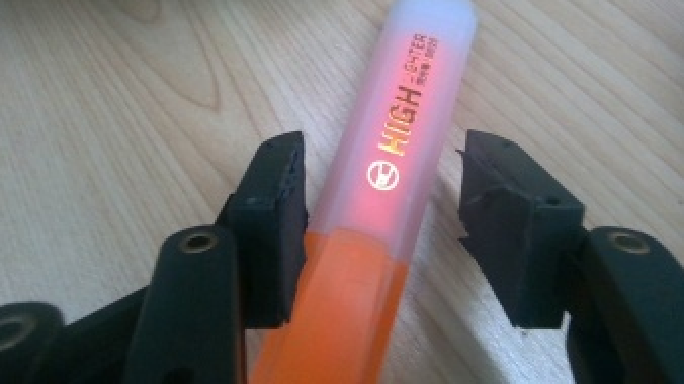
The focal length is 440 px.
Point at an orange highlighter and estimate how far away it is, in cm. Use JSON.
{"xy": [324, 348], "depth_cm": 7.3}
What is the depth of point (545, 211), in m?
0.068
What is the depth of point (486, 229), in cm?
8.3
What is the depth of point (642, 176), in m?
0.118
